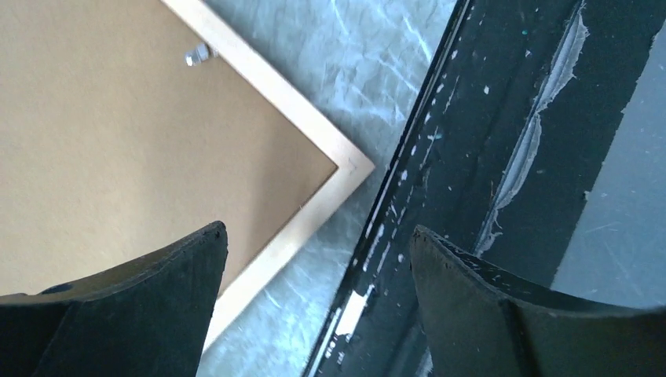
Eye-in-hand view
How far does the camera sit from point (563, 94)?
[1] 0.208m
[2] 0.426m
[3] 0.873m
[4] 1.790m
1
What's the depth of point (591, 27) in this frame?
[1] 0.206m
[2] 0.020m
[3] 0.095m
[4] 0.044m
1
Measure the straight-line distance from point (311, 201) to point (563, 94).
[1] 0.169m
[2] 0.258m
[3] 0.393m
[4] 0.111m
1
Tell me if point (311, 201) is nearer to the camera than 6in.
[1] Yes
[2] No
2
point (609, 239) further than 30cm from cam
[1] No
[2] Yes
1
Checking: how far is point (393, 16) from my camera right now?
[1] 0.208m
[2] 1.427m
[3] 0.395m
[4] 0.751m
1
